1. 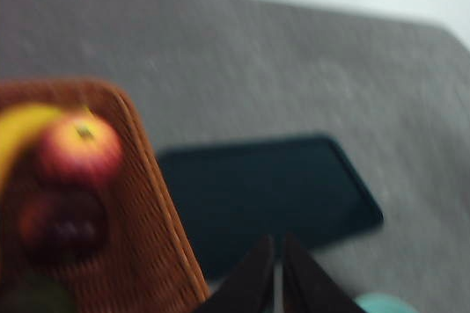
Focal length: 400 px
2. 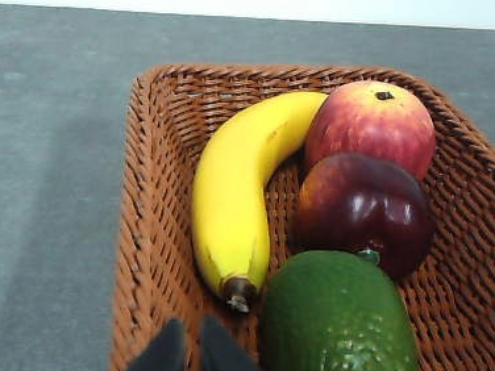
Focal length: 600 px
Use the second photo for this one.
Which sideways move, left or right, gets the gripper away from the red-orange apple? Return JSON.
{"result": "left"}

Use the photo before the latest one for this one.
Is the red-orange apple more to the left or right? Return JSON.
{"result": "left"}

